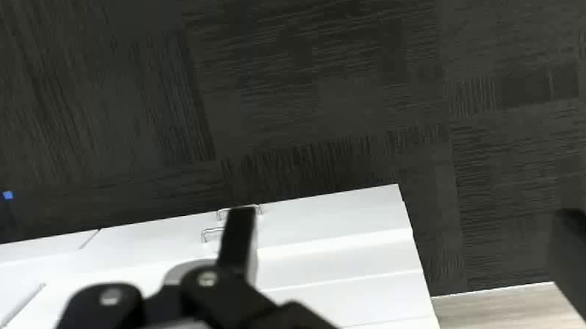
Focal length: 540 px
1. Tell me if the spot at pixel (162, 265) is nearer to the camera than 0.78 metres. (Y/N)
N
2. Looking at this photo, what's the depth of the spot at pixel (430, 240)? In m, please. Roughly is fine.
1.5 metres
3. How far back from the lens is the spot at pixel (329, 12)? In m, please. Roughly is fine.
1.4 metres
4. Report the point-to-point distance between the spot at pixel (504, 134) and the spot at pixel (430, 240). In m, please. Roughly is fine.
0.4 metres
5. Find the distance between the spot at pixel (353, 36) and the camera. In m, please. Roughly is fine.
1.4 metres
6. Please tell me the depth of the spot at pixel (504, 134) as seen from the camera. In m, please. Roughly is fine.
1.4 metres
